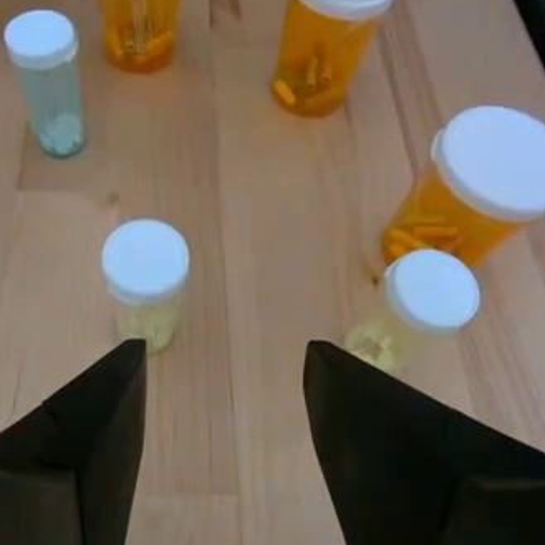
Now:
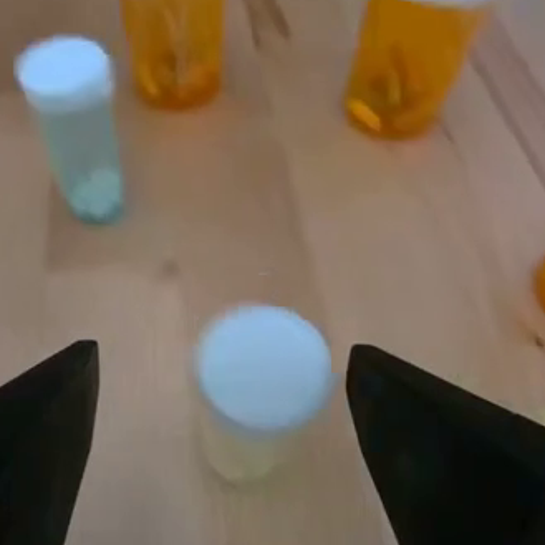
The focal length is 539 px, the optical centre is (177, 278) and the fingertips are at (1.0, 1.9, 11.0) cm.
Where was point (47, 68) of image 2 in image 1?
[26, 34]
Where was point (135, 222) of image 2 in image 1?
[90, 159]
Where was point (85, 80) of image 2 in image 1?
[55, 47]
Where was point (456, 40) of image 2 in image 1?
[353, 44]
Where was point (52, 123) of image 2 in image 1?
[28, 76]
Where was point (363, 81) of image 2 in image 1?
[287, 67]
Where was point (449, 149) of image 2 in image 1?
[346, 128]
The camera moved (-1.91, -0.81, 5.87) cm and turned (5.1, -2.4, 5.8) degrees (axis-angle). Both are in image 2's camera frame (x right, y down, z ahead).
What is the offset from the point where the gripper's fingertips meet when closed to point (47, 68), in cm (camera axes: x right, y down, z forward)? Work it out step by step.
Same point in image 1: (26, 34)
Lens distortion: small
Corrected for the turn = (26, 34) rotated by (-5.1, 2.4, -5.8) degrees = (34, 106)
Shift in y = 106 - 68 = 38 px
Pixels from centre = 106 - 278 = -172 px
Depth = (focal length × move down - pixels from centre × move ahead) / shift = (539 × (-0.81) - (-172) × 5.87) / 38 = (-436.59 - (-1009.64)) / 38 = 573.05 / 38 = 15.1 cm
Right of the camera = (x - centre x) × depth / focal length = (47 - 177) × 15.1 / 539 = -3.6 cm
Down from the camera = (y - centre y) × depth / focal length = (68 - 278) × 15.1 / 539 = -5.9 cm
Offset = (right, down, depth) - fingertips = (-3.6, -5.9, 15.1) - (1.0, 1.9, 11.0) = (-4.6, -7.8, 4.1) cm
Would closing now pinch that exact spot? no
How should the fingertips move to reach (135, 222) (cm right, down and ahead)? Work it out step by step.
Same point in image 1: (90, 159)
Lens distortion: small
Corrected for the turn = (90, 159) rotated by (-5.1, 2.4, -5.8) degrees = (105, 217)
Shift in x = 105 - 135 = -30 px
Pixels from centre = 105 - 177 = -72 px
Depth = (focal length × move right - pixels from centre × move ahead) / shift = (539 × (-1.91) - (-72) × 5.87) / (-30) = (-1029.49 - (-422.64)) / (-30) = -606.85 / (-30) = 20.2 cm
Right of the camera = (x - centre x) × depth / focal length = (135 - 177) × 20.2 / 539 = -1.6 cm
Down from the camera = (y - centre y) × depth / focal length = (222 - 278) × 20.2 / 539 = -2.1 cm
Offset = (right, down, depth) - fingertips = (-1.6, -2.1, 20.2) - (1.0, 1.9, 11.0) = (-2.6, -4.0, 9.2) cm
Would closing now pinch that exact spot? no
